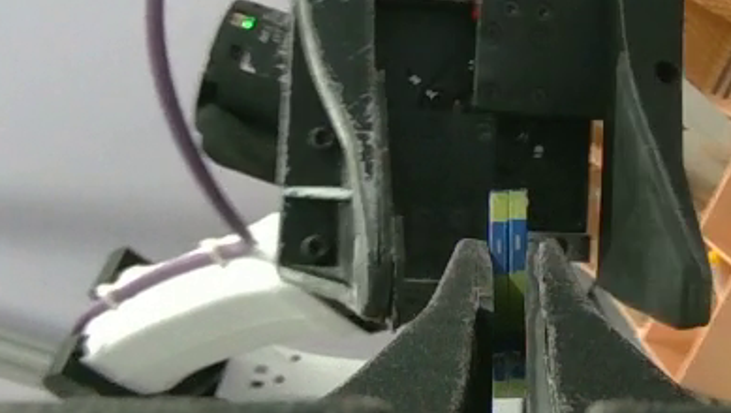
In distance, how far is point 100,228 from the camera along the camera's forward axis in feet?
2.656

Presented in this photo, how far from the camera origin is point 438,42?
0.245 metres

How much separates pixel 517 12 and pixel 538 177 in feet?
0.165

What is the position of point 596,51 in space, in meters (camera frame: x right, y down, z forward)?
(0.069, -0.047, 0.235)

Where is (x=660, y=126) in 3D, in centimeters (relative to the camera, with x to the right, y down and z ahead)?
(7.4, -2.0, 19.6)

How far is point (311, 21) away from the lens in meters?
0.213

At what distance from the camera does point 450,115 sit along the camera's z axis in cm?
23.9

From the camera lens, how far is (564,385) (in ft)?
0.260

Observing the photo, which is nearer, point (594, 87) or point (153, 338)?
point (594, 87)

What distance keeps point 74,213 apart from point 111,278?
0.998 feet

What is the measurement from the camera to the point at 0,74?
0.759 m

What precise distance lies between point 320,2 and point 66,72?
596 millimetres

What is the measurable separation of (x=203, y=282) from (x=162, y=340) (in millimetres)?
50

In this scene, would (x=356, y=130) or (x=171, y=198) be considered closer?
(x=356, y=130)

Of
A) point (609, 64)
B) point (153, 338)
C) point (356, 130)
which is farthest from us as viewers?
point (153, 338)

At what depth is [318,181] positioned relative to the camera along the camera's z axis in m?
0.224

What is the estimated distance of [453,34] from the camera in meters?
0.245

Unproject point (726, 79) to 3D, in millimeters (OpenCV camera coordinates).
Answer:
(334, -118, 708)

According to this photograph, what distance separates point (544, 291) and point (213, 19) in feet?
2.217

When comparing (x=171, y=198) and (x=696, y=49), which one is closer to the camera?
(x=696, y=49)

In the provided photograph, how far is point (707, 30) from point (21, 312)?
2.290ft

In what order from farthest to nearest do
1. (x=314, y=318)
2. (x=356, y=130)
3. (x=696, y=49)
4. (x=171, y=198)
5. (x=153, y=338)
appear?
(x=171, y=198) → (x=696, y=49) → (x=153, y=338) → (x=314, y=318) → (x=356, y=130)

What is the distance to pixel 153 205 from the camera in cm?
80.0
